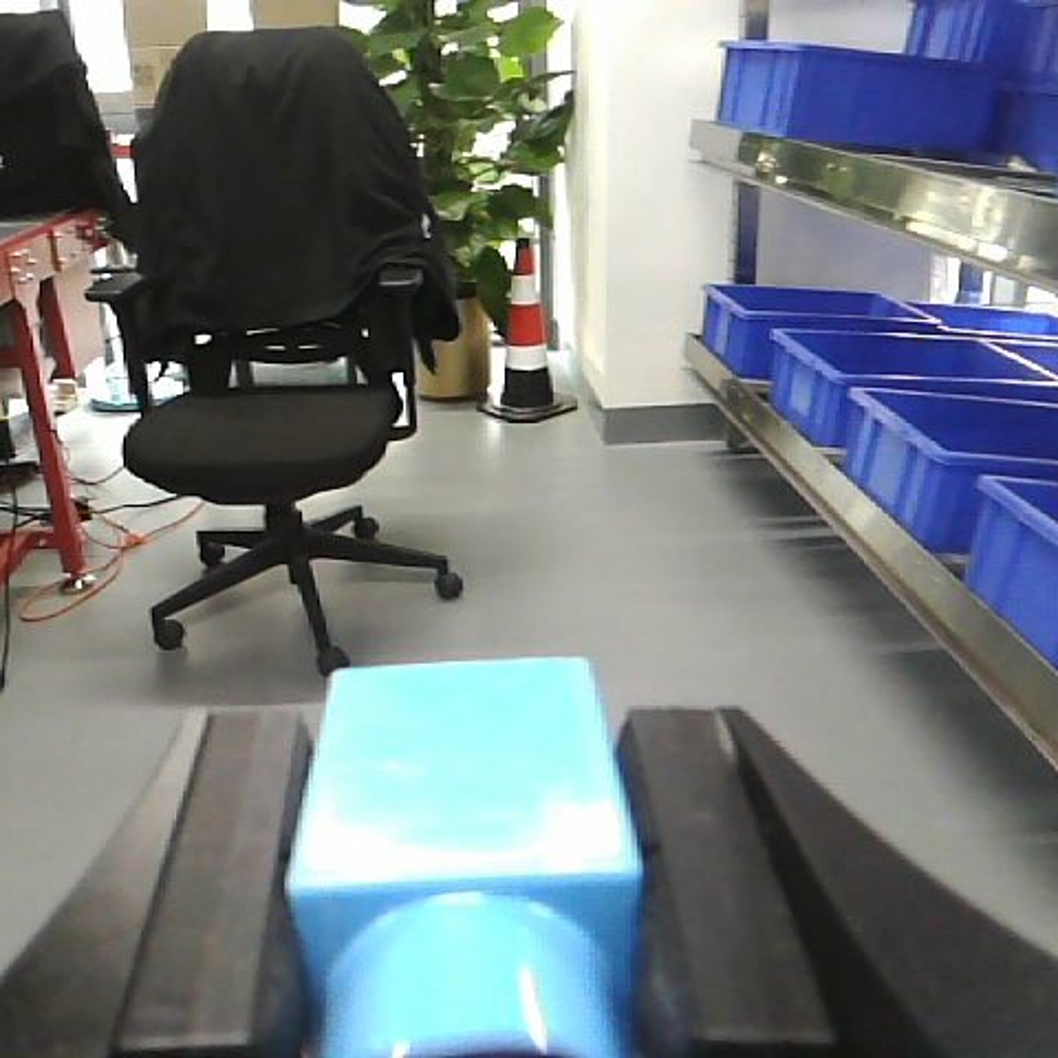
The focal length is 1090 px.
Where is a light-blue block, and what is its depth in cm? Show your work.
Position in the image: (466, 869)
Endpoints: (292, 858), (638, 858)
Apparent size = 638 - 292 = 346 px
True size ≈ 2.7 cm
Distance = focal length × true size / apparent size = 1090 × 2.7 / 346 = 8.5 cm
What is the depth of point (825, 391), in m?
2.091
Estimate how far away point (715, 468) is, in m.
2.790
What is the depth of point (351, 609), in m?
2.400
